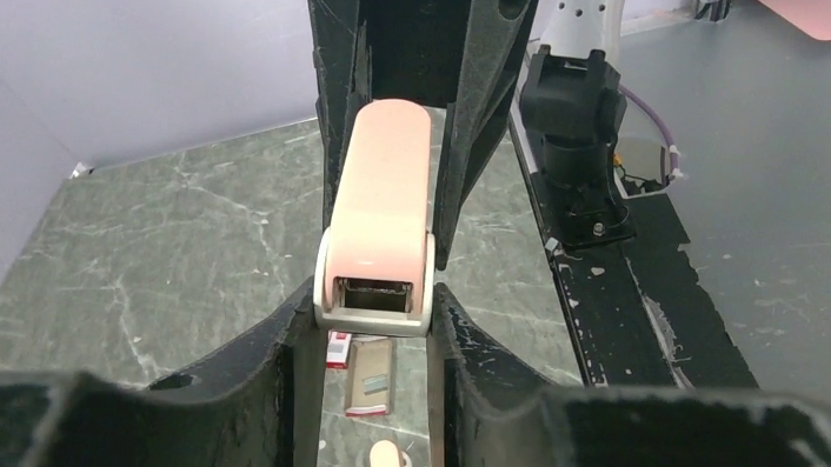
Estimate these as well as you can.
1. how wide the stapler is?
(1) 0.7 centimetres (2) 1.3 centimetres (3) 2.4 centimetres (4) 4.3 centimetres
(3) 2.4 centimetres
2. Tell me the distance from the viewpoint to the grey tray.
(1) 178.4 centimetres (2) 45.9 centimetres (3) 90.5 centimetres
(2) 45.9 centimetres
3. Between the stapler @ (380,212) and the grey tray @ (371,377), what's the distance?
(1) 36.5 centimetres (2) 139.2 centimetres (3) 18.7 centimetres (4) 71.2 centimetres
(1) 36.5 centimetres
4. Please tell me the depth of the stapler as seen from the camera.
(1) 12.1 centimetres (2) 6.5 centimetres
(1) 12.1 centimetres
